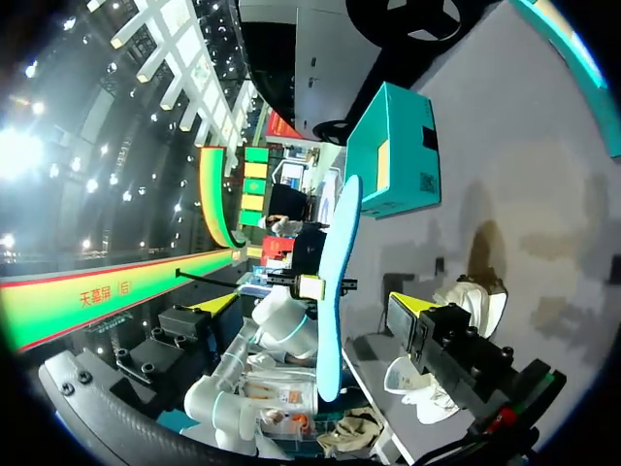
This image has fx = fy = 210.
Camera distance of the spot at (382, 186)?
The depth is 72.2 centimetres.

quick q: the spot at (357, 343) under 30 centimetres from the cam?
No.

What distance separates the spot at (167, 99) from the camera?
It's roughly 397.7 centimetres from the lens.

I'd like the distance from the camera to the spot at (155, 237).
Close to 511.7 centimetres.

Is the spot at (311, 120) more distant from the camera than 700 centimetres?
No.

